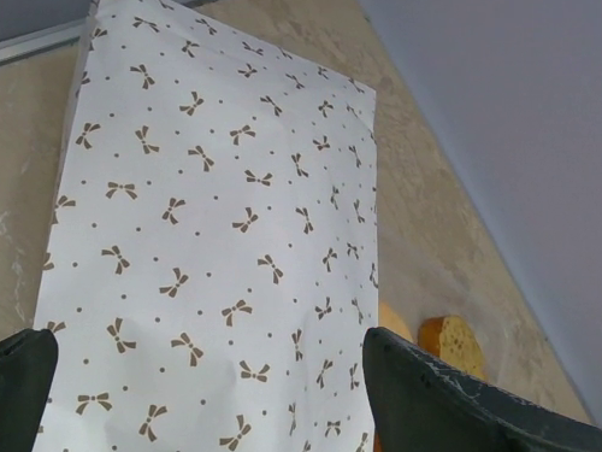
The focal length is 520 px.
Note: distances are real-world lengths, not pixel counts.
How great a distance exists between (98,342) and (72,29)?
310 millimetres

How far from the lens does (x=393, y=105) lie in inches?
24.57

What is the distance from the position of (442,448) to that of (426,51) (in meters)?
0.60

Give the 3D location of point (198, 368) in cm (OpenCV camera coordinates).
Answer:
(-5.3, 7.3, 25.9)

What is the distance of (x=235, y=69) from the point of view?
1.154 feet

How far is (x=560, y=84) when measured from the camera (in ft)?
1.83

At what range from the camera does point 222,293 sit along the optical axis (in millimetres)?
276

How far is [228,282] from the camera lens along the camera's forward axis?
0.919 ft

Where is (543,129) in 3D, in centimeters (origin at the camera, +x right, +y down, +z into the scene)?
(25.2, -10.0, 58.7)

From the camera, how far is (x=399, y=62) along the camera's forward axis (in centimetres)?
64.8

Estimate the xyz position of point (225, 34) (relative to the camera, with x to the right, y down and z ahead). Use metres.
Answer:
(-0.054, -0.136, 0.371)

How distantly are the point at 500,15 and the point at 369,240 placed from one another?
324 millimetres

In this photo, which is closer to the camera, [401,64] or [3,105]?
[3,105]

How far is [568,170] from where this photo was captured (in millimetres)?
588

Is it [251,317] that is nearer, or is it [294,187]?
[251,317]

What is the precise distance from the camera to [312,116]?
0.37 m

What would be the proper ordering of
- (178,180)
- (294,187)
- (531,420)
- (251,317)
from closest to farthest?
(531,420), (251,317), (178,180), (294,187)

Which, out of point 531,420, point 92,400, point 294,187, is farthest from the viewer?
point 294,187

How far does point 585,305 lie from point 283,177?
1.577ft

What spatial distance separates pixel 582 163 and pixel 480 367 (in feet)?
0.77

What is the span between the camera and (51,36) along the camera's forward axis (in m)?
0.42

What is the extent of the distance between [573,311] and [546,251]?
82 mm

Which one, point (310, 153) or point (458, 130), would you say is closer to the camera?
point (310, 153)
